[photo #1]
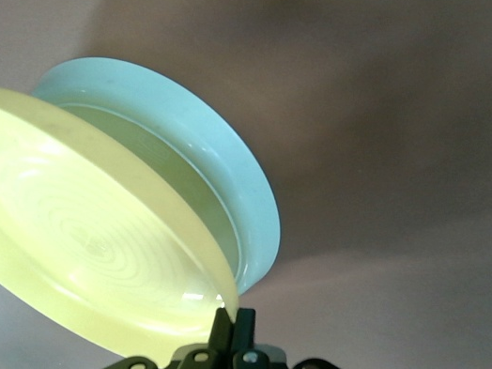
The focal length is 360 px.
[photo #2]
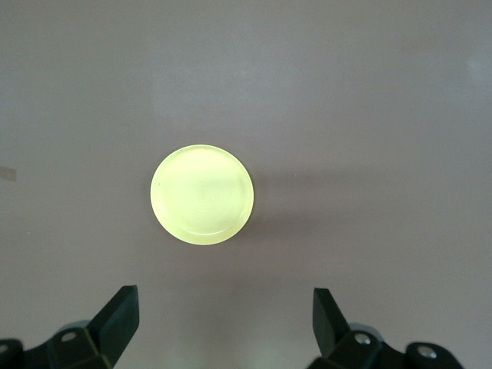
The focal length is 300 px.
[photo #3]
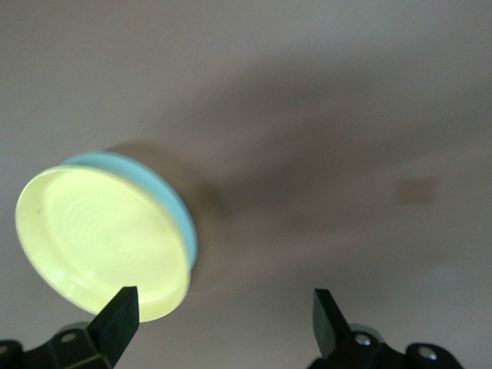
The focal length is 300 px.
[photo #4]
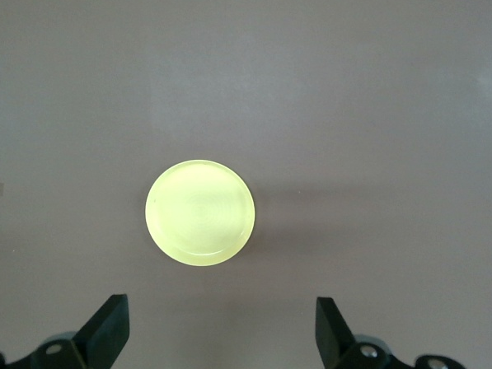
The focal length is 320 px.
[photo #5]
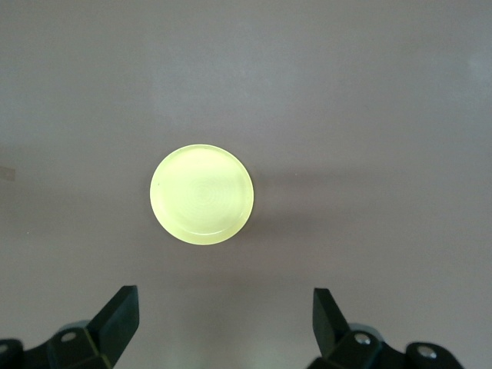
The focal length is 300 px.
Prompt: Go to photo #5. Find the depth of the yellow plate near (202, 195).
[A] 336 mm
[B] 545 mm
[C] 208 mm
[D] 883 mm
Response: B

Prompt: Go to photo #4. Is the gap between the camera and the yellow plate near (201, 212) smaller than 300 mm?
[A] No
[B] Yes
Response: A

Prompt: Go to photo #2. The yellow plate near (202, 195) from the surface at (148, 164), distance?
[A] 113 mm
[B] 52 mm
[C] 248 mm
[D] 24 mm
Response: A

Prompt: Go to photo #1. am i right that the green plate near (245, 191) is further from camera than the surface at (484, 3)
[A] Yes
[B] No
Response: A

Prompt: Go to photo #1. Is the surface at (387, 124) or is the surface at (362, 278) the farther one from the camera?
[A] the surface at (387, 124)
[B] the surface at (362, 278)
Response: B

